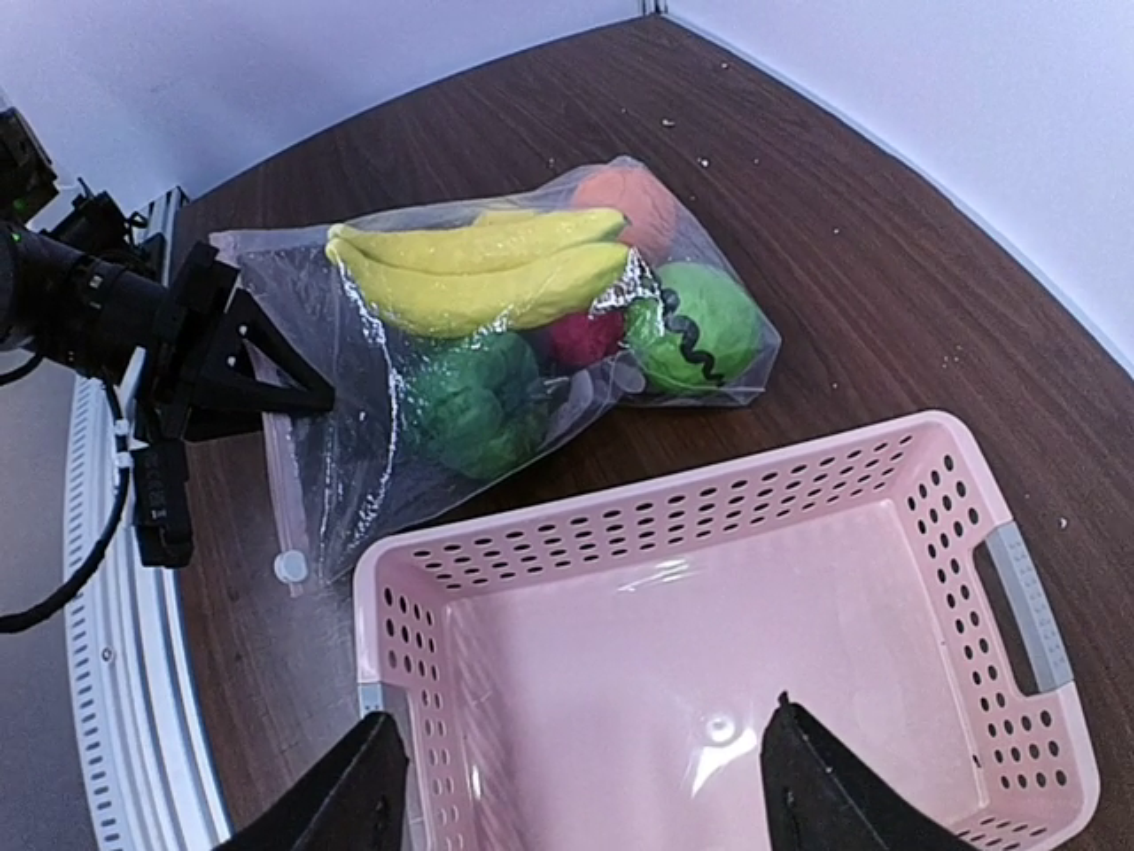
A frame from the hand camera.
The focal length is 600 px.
width (the food at pixel (x=691, y=337)): 73 mm.
the yellow banana at pixel (x=528, y=296) depth from viewpoint: 308 mm.
range to the pink basket: 297 mm.
measured depth of the food at pixel (x=691, y=337): 317 mm.
